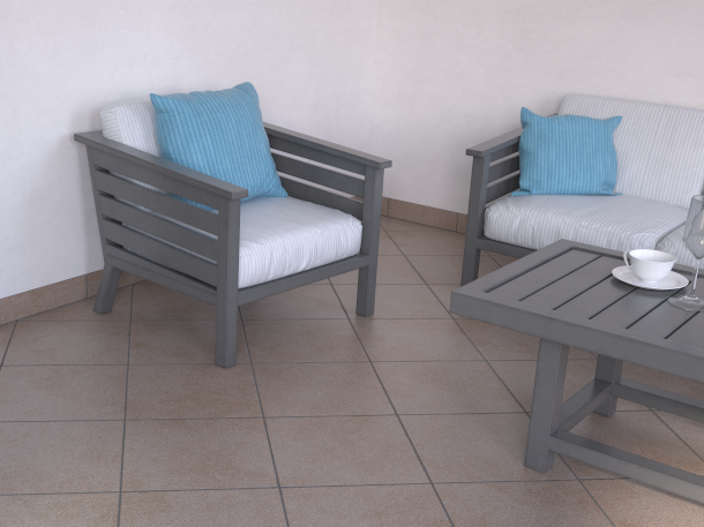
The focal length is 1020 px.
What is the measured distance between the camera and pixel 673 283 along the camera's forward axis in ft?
9.49

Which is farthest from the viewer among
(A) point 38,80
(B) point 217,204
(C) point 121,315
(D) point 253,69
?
(D) point 253,69

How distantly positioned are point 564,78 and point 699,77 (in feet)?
1.89

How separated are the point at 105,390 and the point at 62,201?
0.87m

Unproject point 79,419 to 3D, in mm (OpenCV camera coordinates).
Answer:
(-781, 446, 2888)

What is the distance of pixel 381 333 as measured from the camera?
145 inches

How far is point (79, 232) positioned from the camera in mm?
3727

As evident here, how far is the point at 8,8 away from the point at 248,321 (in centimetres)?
135

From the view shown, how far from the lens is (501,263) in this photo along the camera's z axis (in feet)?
15.1

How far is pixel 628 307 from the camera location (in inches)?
106

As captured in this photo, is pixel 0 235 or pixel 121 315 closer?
pixel 0 235

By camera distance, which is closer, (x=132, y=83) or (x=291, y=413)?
(x=291, y=413)

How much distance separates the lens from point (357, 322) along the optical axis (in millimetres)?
3779

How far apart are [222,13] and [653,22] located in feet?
5.84

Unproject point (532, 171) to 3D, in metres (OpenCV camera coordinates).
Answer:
(0.71, -0.37, 4.10)

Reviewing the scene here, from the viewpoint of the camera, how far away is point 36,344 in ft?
11.1

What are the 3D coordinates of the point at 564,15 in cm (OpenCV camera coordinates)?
(92, -108, 451)

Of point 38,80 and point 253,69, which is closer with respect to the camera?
point 38,80

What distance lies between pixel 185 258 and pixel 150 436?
70 cm

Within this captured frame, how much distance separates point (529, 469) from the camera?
9.16ft

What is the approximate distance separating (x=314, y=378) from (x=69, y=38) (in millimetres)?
1453

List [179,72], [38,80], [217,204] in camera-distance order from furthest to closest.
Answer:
[179,72], [38,80], [217,204]

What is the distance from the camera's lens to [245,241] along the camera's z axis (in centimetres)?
331
